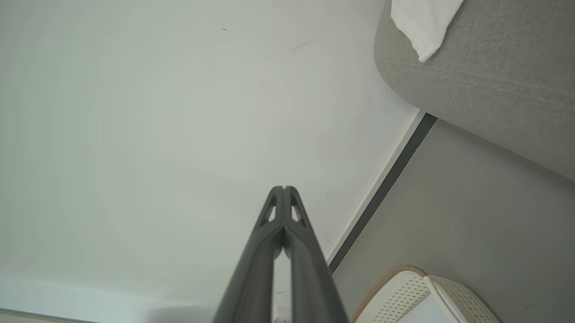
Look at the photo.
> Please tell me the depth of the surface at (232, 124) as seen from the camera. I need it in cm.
About 56.2 centimeters from the camera.
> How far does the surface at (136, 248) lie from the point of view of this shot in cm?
I'd say 73.7 centimeters.
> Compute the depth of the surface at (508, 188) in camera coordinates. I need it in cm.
Around 41.1 centimeters.
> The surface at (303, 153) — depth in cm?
Approximately 61.6 centimeters.
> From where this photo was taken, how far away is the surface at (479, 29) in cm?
The depth is 17.9 centimeters.
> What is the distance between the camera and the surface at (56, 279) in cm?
Roughly 77.7 centimeters from the viewpoint.
